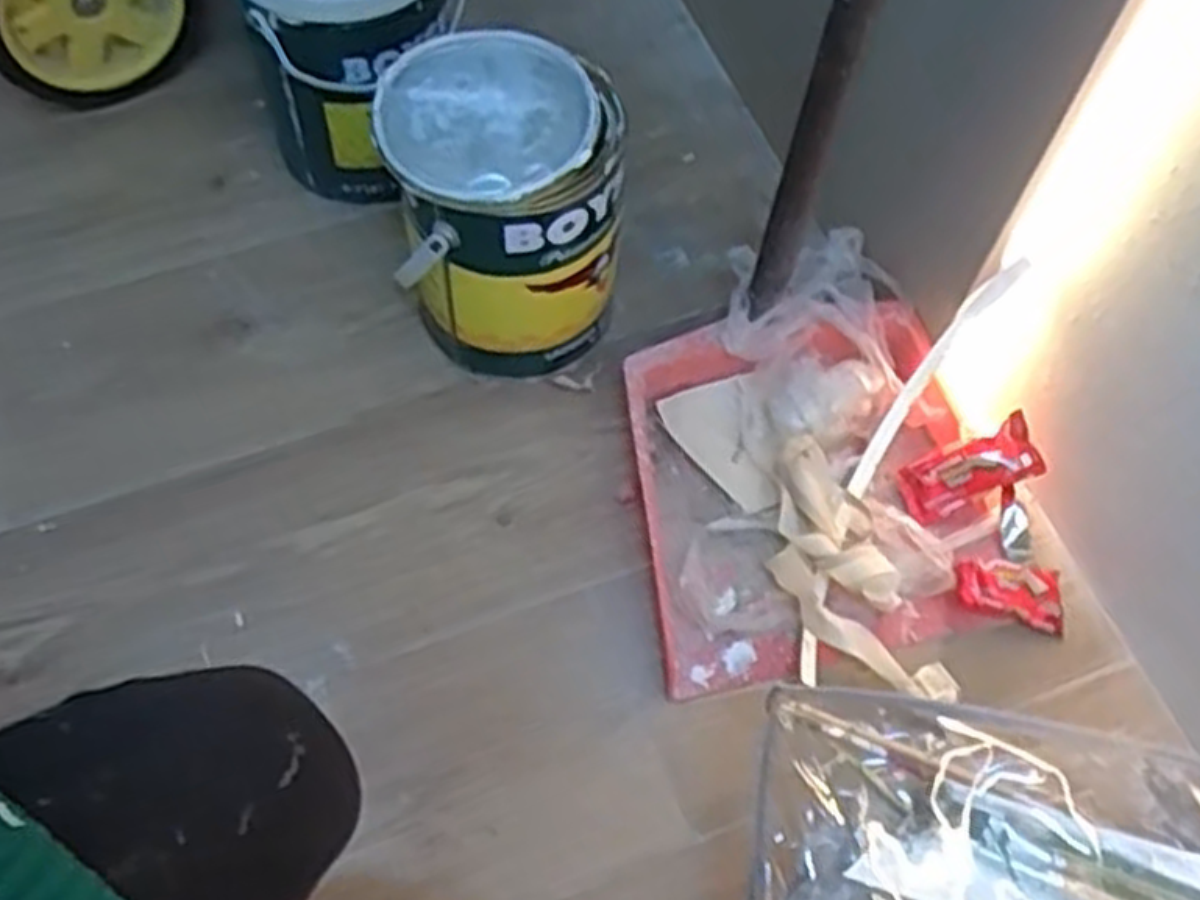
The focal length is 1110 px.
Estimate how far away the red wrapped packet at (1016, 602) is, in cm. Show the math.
Edges: (954, 574), (1063, 606)
True size ~ 8.4 cm
Apparent size = sqrt((1063 - 954)**2 + (606 - 574)**2) = 114 px
Distance = focal length * true size / apparent size = 1110 * 8.4 / 114 = 81.8 cm
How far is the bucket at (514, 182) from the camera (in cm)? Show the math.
Edges: (499, 29), (499, 376)
True size ~ 26.7 cm
Apparent size = 376 - 29 = 347 px
Distance = focal length * true size / apparent size = 1110 * 26.7 / 347 = 85.4 cm
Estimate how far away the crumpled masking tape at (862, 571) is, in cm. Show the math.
Edges: (791, 436), (923, 698)
True size ~ 21.8 cm
Apparent size = sqrt((923 - 791)**2 + (698 - 436)**2) = 293 px
Distance = focal length * true size / apparent size = 1110 * 21.8 / 293 = 82.6 cm
